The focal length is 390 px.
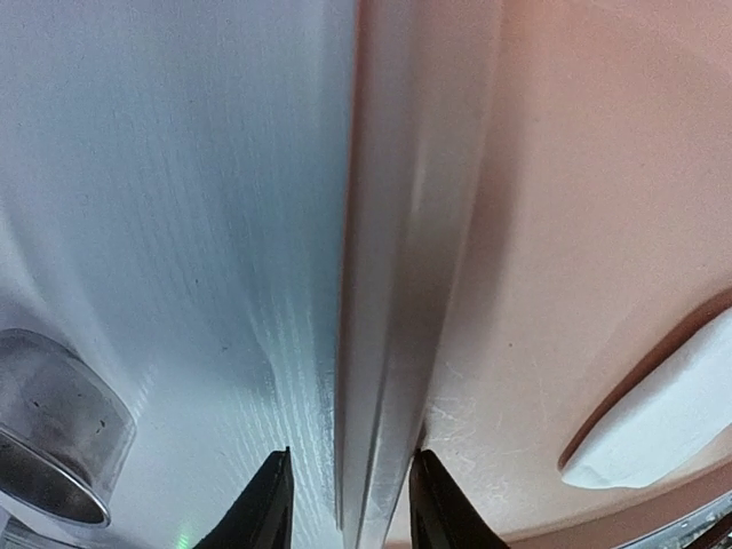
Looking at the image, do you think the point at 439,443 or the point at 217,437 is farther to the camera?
the point at 217,437

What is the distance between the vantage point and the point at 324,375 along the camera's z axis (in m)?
0.102

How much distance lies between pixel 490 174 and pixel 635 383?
3.20 inches

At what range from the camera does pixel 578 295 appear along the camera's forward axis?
72mm

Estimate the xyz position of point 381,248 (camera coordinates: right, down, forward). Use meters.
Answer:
(0.004, -0.003, 0.069)

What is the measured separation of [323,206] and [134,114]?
0.043 metres

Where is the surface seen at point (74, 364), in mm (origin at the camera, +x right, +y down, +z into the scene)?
(-87, 30, 96)

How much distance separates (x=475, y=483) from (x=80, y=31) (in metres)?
0.161

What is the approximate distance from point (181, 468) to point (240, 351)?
0.079 meters

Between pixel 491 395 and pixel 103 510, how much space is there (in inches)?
4.61

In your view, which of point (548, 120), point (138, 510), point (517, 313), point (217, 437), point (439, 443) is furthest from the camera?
point (138, 510)

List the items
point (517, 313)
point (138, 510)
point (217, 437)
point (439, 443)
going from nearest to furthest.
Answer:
1. point (517, 313)
2. point (439, 443)
3. point (217, 437)
4. point (138, 510)

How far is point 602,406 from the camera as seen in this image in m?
0.093

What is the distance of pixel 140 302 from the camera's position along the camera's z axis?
0.087m

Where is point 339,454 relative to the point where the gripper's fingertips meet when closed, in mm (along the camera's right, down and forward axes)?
(-6, 13, 30)

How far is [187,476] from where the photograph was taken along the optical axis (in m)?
0.134

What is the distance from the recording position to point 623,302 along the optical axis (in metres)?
0.074

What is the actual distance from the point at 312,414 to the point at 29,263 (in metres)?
0.093

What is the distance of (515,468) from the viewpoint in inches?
4.20

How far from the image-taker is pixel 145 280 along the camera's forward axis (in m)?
0.083

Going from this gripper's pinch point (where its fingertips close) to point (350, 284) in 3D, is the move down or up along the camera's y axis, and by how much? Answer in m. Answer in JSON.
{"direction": "up", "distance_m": 0.048}

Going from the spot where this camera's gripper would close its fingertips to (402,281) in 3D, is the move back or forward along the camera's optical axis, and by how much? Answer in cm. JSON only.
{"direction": "back", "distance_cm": 2.6}

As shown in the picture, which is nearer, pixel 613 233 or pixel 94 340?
pixel 613 233

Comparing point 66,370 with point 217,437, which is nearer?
point 66,370

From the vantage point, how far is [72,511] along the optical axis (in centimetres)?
9.1

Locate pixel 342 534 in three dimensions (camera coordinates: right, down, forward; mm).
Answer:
(-7, 139, 170)

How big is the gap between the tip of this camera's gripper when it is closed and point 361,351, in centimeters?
3.3
